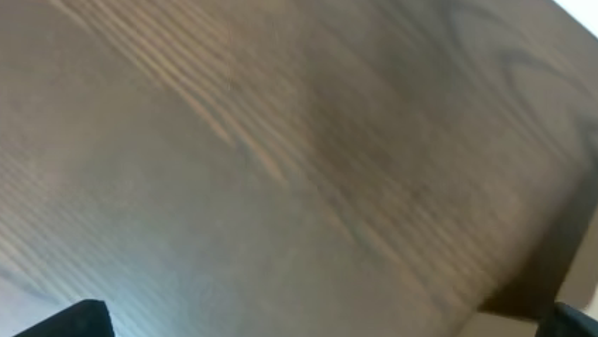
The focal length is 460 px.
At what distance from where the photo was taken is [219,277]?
38.2 centimetres

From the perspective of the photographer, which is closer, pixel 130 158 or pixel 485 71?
pixel 130 158

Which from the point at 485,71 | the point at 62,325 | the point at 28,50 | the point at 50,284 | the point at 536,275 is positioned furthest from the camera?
the point at 485,71

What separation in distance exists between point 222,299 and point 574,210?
1.159 feet

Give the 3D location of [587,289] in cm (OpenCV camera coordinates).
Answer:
(20.1, 8.5, 30.9)

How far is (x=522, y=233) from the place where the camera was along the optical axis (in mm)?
434

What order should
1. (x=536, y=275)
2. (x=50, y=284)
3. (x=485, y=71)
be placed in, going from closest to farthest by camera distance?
1. (x=50, y=284)
2. (x=536, y=275)
3. (x=485, y=71)

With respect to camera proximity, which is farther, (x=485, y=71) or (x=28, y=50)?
(x=485, y=71)

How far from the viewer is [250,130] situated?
0.408 m

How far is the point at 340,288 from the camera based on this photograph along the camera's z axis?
0.396 m

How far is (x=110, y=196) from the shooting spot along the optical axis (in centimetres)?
37.9

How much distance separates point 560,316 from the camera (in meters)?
0.084

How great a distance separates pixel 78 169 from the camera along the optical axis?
37.9cm

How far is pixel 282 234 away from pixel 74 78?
220 millimetres

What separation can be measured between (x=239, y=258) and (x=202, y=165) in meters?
0.085

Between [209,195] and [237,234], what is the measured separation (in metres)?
0.041

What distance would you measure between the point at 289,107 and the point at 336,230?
11.8 centimetres

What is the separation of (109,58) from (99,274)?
0.180m

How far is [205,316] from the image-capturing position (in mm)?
375

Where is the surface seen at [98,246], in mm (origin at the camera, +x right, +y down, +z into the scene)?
(-159, 62, 371)

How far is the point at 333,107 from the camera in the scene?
425mm

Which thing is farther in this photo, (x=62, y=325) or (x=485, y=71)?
(x=485, y=71)

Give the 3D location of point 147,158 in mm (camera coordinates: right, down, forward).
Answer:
(-127, -8, 389)
